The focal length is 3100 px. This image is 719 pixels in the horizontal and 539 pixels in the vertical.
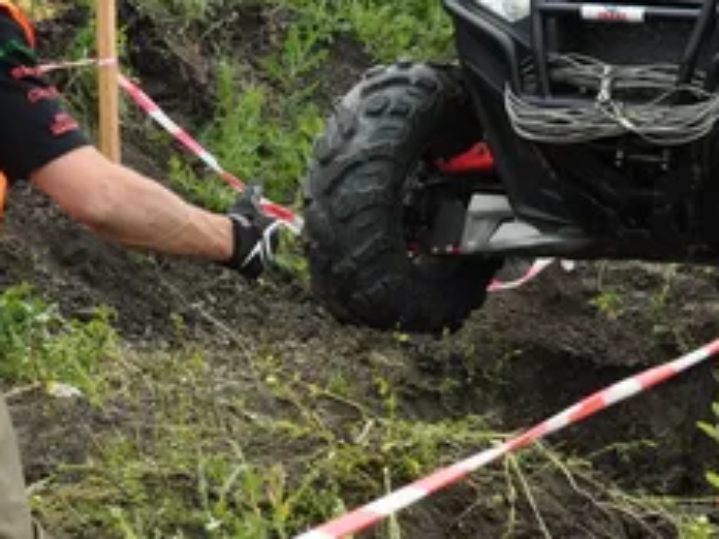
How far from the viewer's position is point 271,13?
478 inches

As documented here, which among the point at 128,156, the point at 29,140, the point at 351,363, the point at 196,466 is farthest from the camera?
the point at 128,156

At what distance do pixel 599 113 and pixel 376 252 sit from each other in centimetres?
101

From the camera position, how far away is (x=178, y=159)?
1093cm

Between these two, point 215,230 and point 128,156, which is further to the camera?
point 128,156

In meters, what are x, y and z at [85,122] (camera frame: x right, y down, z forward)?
(-0.96, -0.52, 10.87)

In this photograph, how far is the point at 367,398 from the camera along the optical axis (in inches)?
348

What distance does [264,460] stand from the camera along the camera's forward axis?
7815mm

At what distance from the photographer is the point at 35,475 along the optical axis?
758cm

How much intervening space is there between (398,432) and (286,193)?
9.27 feet

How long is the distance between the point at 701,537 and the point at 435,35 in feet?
21.7

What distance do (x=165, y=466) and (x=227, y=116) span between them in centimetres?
381

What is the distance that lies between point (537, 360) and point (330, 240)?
1019 millimetres

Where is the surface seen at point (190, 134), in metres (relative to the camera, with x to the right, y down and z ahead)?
(-0.61, -0.49, 11.19)

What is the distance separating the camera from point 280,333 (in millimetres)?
9708

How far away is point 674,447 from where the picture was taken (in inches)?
340

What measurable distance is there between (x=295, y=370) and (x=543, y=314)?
1.37m

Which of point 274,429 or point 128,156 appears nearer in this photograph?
point 274,429

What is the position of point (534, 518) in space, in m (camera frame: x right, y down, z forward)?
(0.43, 0.62, 7.69)

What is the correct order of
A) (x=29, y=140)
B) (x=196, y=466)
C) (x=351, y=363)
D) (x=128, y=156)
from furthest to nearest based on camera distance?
(x=128, y=156), (x=351, y=363), (x=196, y=466), (x=29, y=140)

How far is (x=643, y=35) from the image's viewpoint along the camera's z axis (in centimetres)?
805

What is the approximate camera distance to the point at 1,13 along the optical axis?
5.26m

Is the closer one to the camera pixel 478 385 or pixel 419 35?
pixel 478 385
